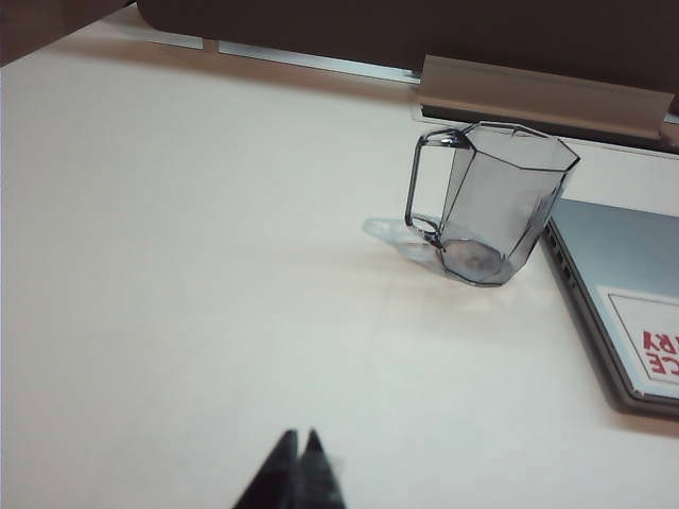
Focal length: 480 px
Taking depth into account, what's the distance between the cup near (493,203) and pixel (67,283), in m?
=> About 0.283 m apart.
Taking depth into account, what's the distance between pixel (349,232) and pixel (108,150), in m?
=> About 0.246 m apart.
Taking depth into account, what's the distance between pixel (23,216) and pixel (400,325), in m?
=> About 0.289 m apart.
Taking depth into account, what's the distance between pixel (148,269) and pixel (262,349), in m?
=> About 0.106 m apart.
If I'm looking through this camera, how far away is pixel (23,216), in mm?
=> About 360 mm.
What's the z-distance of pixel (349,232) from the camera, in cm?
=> About 40.2 cm from the camera.
